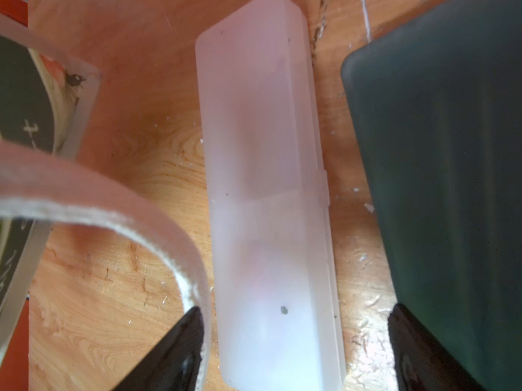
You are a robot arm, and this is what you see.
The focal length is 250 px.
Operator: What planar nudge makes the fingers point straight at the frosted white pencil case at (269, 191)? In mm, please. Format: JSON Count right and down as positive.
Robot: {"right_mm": -16, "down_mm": -27}
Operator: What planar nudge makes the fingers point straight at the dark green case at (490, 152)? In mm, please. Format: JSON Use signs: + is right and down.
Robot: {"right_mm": 70, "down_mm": -54}
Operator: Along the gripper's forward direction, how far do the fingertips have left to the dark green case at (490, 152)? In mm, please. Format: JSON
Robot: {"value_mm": 25}
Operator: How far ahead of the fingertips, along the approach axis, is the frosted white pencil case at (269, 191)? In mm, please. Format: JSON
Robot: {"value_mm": 45}
